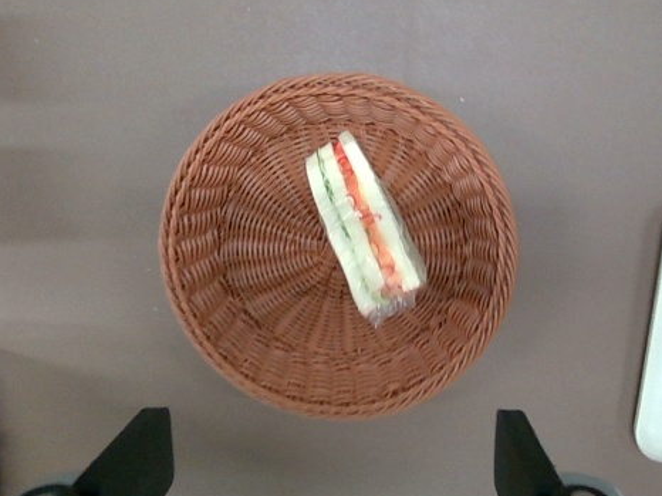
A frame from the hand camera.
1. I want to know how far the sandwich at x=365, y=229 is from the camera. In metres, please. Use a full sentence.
From the viewpoint of this photo, the sandwich at x=365, y=229 is 0.399 m away.
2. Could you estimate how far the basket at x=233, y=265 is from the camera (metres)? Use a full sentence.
In camera coordinates, the basket at x=233, y=265 has a depth of 0.509 m.
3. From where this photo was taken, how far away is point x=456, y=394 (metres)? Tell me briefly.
The picture puts point x=456, y=394 at a depth of 0.532 m.
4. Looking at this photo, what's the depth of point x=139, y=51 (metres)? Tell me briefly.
In camera coordinates, point x=139, y=51 has a depth of 0.481 m.
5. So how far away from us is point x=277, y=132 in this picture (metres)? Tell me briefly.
Point x=277, y=132 is at a depth of 0.470 m.
